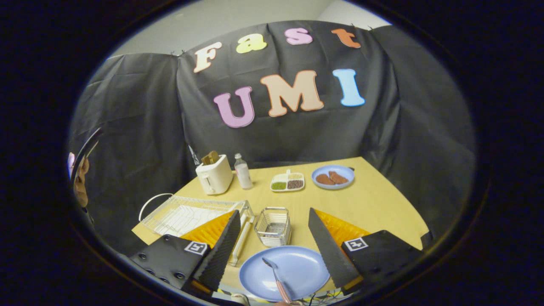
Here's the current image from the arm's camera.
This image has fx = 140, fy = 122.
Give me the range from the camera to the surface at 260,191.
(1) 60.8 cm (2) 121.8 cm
(1)
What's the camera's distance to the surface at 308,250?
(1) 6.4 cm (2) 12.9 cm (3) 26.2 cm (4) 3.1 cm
(3)
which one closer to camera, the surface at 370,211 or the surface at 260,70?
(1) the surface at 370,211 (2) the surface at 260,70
(1)
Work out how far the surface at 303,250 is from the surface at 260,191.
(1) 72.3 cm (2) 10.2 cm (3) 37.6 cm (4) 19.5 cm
(3)
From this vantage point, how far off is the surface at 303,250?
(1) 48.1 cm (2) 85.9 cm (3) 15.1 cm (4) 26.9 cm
(4)
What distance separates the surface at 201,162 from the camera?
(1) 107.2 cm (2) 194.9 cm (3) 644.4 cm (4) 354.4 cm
(1)
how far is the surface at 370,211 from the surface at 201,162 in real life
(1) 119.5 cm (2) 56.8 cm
(1)
